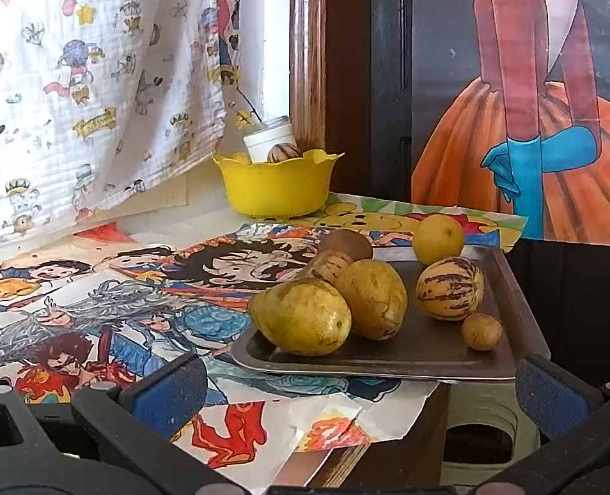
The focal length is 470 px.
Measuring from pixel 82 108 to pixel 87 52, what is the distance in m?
0.074

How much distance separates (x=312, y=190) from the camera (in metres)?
0.749

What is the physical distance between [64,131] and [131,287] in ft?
0.762

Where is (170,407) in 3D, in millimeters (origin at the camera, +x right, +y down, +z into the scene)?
(-33, 39, 108)

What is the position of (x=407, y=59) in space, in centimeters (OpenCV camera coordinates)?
(21.9, -41.8, 98.1)

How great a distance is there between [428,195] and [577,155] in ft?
1.129

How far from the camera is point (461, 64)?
36.54 inches

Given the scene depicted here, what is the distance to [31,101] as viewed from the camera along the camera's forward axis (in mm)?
480

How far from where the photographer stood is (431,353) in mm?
308

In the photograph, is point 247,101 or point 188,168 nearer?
point 188,168

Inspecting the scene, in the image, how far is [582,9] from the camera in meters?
0.774

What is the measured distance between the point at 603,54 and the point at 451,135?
384mm

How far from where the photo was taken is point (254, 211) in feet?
2.461

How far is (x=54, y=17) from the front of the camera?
0.481 metres

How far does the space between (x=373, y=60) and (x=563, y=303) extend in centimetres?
69.7

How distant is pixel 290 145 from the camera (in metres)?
0.702

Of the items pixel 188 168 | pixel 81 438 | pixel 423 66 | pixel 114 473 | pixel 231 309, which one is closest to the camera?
pixel 114 473

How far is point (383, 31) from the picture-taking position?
0.991 meters

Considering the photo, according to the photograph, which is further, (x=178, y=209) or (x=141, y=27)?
(x=178, y=209)

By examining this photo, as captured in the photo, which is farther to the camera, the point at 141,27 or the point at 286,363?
the point at 141,27

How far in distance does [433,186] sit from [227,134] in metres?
0.470

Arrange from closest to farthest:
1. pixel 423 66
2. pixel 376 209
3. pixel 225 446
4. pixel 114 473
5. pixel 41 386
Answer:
1. pixel 114 473
2. pixel 225 446
3. pixel 41 386
4. pixel 376 209
5. pixel 423 66

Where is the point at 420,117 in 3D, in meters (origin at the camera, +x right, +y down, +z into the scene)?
(0.249, -0.287, 0.999)
